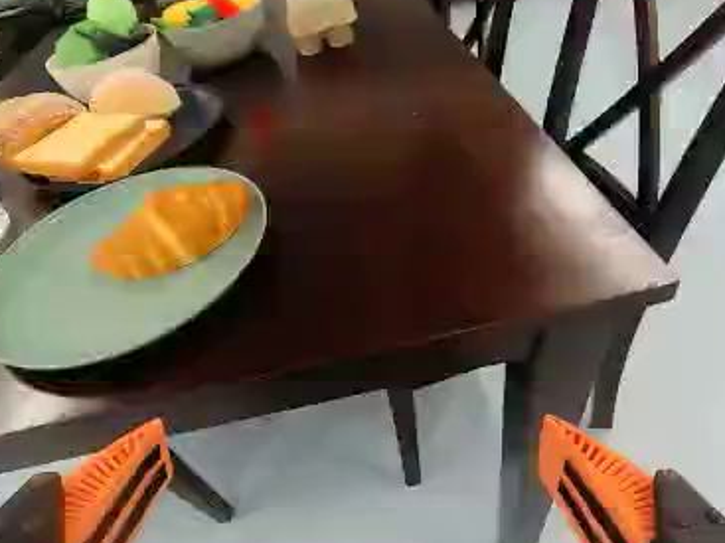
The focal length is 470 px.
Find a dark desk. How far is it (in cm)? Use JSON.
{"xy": [413, 178], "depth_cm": 41.6}
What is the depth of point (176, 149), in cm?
52.3
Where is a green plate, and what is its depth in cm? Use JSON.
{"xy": [30, 301], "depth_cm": 38.0}
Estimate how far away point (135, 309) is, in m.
0.356
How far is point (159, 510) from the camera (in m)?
0.981
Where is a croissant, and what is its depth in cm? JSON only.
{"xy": [176, 230], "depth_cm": 36.5}
